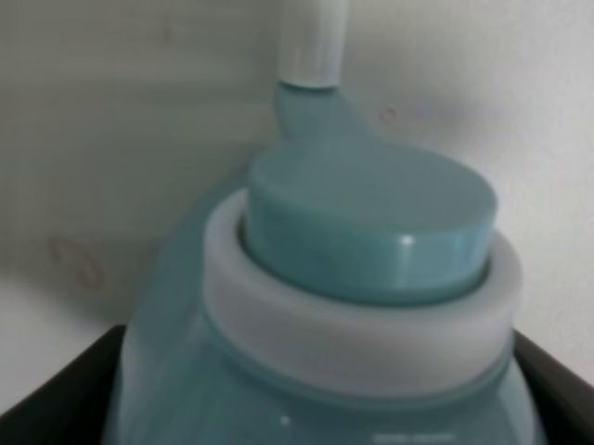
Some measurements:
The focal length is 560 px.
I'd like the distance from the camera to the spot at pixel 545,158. About 118 millimeters from the camera.
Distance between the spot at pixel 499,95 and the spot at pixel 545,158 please Roughly 18 millimeters in a straight line.
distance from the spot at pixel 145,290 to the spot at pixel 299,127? Straight line: 52 millimeters.
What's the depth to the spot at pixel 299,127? About 114 millimeters.
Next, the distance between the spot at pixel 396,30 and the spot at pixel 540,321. approx 78 millimeters
